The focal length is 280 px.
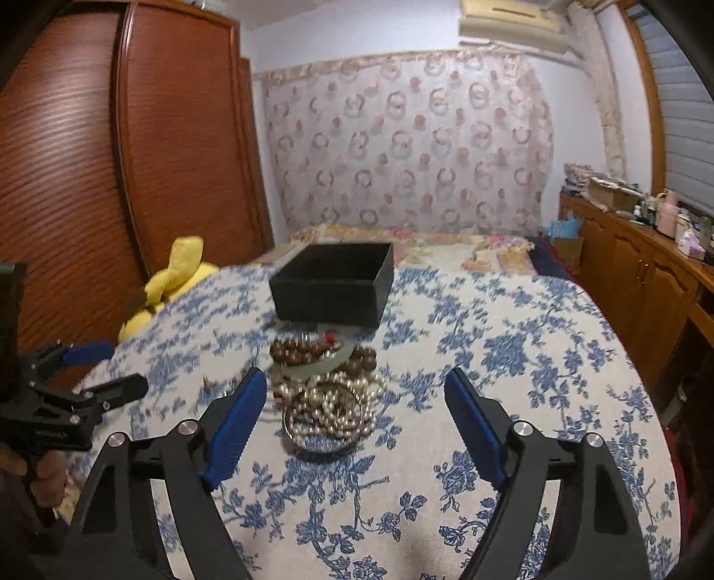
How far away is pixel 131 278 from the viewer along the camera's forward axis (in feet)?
2.382

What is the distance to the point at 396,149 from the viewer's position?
6.088 feet

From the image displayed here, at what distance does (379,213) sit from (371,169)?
37.0cm

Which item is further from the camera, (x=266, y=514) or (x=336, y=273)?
(x=336, y=273)

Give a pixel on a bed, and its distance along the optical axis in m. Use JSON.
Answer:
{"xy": [424, 243], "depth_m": 1.323}

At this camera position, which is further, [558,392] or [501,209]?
[501,209]

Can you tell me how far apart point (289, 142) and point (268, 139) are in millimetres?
220

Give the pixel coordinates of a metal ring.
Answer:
(330, 411)

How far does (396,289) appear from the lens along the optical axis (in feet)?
1.234

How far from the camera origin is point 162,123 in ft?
2.231

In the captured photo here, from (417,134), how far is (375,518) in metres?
2.183

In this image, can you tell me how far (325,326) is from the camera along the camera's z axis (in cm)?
31.9

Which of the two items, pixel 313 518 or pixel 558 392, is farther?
pixel 558 392

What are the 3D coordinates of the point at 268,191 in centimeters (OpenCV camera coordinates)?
(-75.7, -95.7, 219.0)

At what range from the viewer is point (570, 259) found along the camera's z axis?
1.392 meters

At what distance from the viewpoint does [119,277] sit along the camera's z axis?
676mm

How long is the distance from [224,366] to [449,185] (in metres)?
2.069

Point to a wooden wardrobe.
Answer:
(112, 156)

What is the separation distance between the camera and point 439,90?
152.5 cm

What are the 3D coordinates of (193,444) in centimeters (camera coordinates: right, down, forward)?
(-4.7, 4.1, 6.1)
